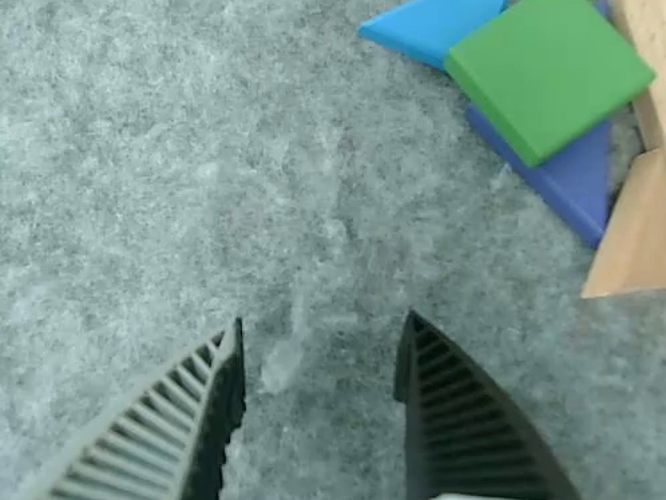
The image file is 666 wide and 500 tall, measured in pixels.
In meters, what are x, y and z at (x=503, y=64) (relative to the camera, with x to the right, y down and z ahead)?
(0.041, -0.044, 0.147)

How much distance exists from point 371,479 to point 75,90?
12.7 centimetres

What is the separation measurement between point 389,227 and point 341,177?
0.018m

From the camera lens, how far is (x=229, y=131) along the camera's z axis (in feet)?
0.526

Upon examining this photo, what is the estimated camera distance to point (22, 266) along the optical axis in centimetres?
15.2

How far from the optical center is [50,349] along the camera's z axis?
0.482ft

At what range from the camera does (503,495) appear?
0.083 meters

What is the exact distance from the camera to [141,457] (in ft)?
0.289

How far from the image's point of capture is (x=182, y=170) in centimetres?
15.8

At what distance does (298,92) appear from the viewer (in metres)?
0.163

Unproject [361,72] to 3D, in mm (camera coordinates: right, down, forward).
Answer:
(8, -48, 164)

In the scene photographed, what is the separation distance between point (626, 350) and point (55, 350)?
0.139 meters

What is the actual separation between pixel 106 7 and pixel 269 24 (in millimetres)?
46

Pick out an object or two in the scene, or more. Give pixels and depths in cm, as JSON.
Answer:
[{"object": "green square", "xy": [548, 66], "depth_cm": 14.7}, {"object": "dark blue triangle", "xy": [565, 179], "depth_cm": 14.9}, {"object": "light blue triangle", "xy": [450, 14], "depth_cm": 15.7}, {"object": "plain wooden triangle", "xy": [638, 234], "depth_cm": 14.2}]

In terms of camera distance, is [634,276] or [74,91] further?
[74,91]

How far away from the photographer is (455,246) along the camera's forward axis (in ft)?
0.501

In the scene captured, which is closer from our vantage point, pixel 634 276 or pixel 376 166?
pixel 634 276
